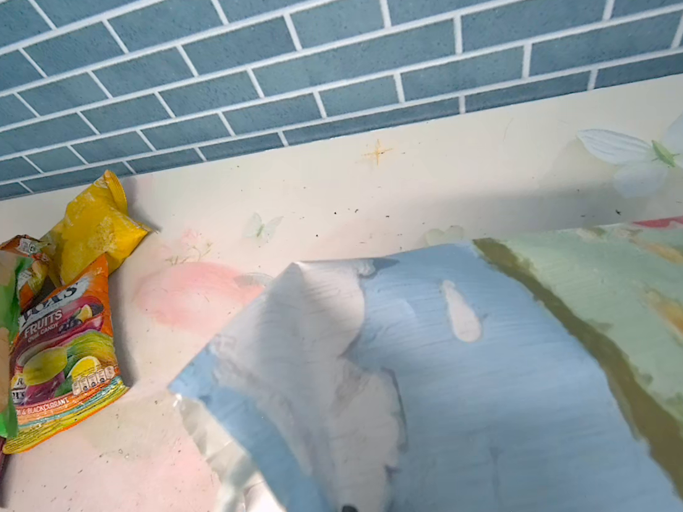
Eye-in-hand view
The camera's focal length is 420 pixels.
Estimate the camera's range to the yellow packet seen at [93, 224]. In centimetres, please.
48.2 cm
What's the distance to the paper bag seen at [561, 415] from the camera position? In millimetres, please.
100 mm
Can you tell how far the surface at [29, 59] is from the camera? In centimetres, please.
47.9 cm
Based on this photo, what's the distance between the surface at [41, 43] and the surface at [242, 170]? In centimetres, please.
24.4 cm
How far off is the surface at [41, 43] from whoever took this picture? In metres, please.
0.463 m
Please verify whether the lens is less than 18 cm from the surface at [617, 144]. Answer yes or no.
No
